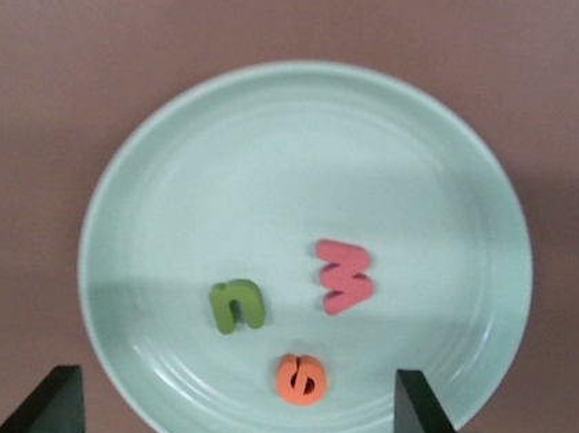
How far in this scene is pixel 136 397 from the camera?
0.26 m

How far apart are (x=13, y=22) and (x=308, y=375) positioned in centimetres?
21.4

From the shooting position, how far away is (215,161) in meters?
0.24

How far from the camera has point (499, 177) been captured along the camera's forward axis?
0.722ft

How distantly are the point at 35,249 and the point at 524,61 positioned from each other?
0.24m

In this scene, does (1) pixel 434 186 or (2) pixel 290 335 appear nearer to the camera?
(1) pixel 434 186

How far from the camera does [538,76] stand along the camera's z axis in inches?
9.17

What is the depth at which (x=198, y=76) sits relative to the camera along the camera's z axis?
0.24m

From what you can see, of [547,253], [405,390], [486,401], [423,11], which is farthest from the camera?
[486,401]

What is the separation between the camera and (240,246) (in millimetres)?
252

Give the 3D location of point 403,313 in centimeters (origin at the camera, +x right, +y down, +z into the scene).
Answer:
(5.4, 4.6, 25.8)

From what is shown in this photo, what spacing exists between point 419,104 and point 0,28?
0.19m

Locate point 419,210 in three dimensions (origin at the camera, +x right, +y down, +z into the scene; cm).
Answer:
(5.8, -0.3, 24.3)

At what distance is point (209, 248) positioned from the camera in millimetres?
253

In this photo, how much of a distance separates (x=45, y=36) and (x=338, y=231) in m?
0.16

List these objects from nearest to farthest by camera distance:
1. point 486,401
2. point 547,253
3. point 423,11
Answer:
point 423,11 < point 547,253 < point 486,401

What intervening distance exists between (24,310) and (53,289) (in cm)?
2.0

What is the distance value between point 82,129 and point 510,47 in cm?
19.5

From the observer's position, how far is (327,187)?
243mm

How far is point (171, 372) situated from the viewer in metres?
0.27

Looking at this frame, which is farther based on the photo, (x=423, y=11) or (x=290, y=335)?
(x=290, y=335)

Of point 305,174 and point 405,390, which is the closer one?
point 405,390

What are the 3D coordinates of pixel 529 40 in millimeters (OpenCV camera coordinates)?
(104, -76, 229)
